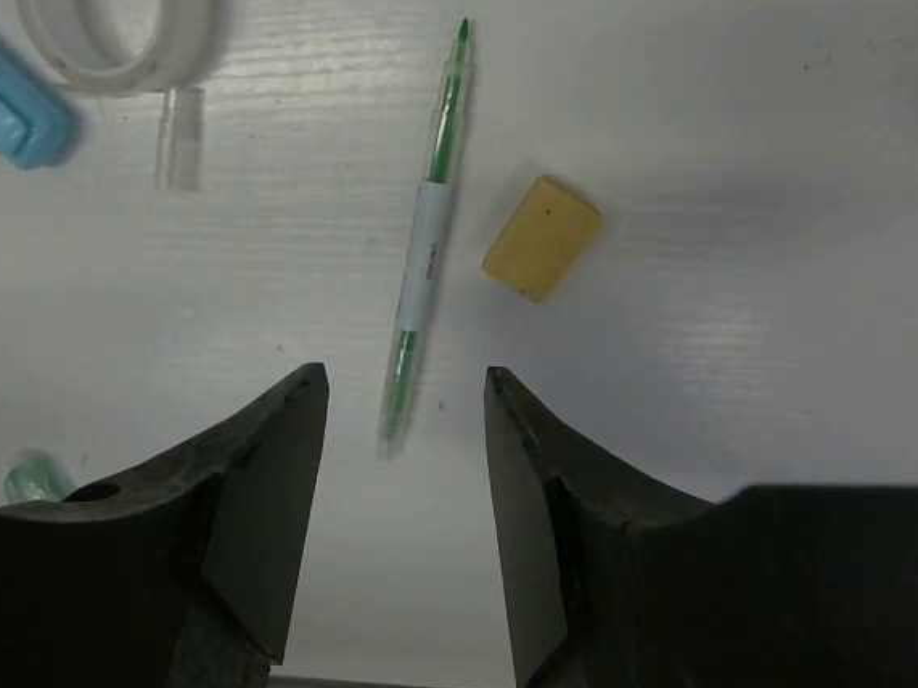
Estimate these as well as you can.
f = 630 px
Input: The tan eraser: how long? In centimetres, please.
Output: 3.3 centimetres
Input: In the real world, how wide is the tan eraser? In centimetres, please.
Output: 2.2 centimetres
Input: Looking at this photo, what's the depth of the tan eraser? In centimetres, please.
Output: 18.2 centimetres
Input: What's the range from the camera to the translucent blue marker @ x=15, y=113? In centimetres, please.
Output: 18.7 centimetres
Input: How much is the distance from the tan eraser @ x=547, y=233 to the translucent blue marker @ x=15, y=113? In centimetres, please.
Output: 16.3 centimetres
